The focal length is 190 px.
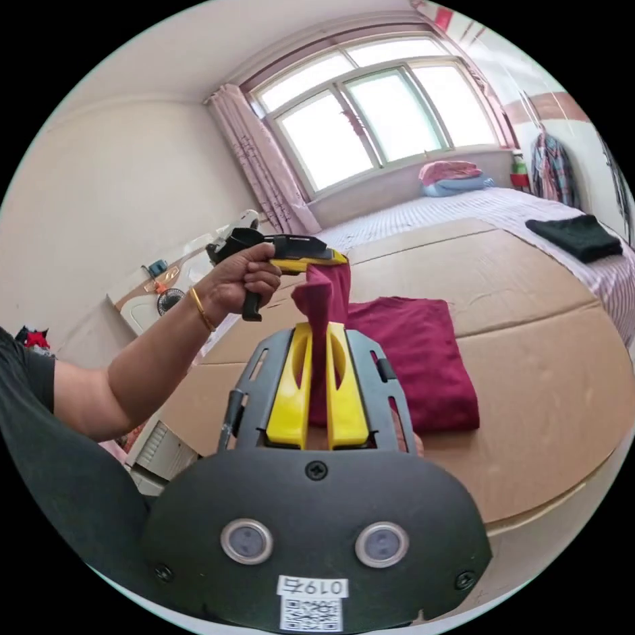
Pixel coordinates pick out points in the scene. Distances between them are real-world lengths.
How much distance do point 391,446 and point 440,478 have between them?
2.1 centimetres

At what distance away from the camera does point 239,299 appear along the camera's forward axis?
22.4 centimetres

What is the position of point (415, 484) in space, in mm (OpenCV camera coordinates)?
(28, 47, 36)

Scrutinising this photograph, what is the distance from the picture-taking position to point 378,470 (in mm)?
41

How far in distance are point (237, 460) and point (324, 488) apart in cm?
2.6

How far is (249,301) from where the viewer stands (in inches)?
8.95

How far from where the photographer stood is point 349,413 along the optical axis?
66 millimetres

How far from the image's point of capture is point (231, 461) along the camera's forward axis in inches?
1.65

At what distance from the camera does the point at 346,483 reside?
38 millimetres

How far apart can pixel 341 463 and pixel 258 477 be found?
0.02m

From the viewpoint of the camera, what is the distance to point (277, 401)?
70 millimetres

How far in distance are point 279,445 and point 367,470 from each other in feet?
0.10

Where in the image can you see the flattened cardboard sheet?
(532,347)

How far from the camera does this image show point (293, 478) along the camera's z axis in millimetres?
40

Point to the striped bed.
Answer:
(505, 201)

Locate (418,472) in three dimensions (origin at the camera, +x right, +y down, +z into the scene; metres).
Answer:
(0.030, 0.045, 0.039)
